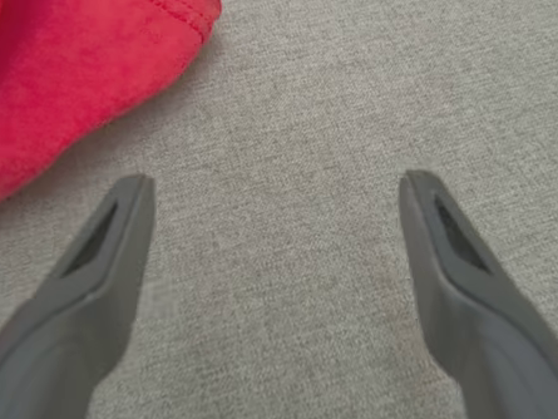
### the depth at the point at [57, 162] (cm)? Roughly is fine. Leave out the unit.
19

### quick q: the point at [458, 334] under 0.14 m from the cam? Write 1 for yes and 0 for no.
1

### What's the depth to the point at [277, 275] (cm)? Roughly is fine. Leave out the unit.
16

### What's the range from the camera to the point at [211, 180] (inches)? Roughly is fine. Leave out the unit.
7

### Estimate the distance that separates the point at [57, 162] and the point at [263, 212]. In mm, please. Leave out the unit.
69

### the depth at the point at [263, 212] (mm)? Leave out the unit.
173

